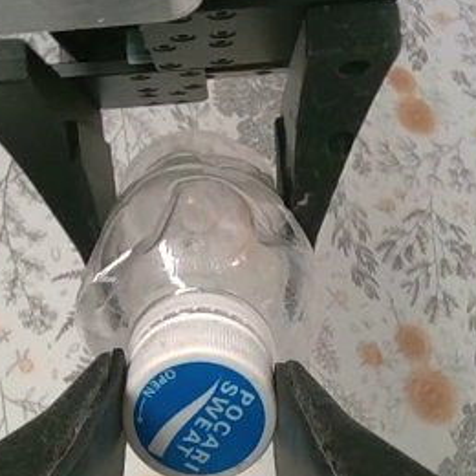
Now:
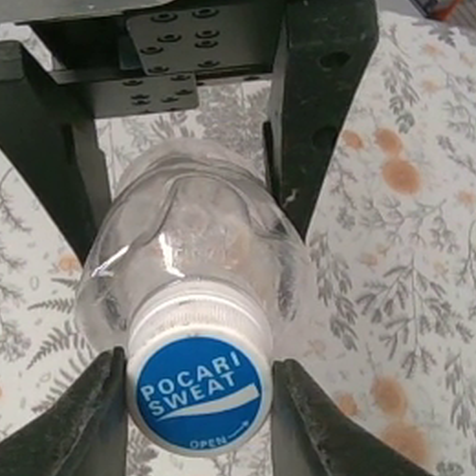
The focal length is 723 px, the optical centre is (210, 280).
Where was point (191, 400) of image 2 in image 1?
moved
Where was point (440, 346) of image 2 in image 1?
[462, 289]
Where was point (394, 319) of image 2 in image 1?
[415, 265]
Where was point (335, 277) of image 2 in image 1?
[354, 226]
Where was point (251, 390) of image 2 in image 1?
moved
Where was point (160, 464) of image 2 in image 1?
hidden
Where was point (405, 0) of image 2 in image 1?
out of view
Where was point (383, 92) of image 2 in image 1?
hidden
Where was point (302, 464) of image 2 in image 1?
on the gripper
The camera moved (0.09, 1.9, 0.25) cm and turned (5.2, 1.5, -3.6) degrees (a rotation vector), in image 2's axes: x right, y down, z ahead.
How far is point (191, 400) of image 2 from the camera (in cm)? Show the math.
In image 1: it moved, so can't triangulate
Depth ≈ 13.9 cm
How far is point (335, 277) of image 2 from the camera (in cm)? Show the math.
In image 1: (354, 226)
Lens distortion: small
With the camera's turn undone = (354, 226) rotated by (-5.2, -1.5, 3.6) degrees = (335, 300)
Shift in y = 300 − 277 = 23 px
Pixels from centre = 300 − 280 = 20 px
Depth = (focal length × move down − pixels from centre × move ahead) ÷ shift = (723 × 1.9 − 20 × 0.25) ÷ 23 = (1373.7 − 5) ÷ 23 = 1368.7 ÷ 23 = 59.5 cm
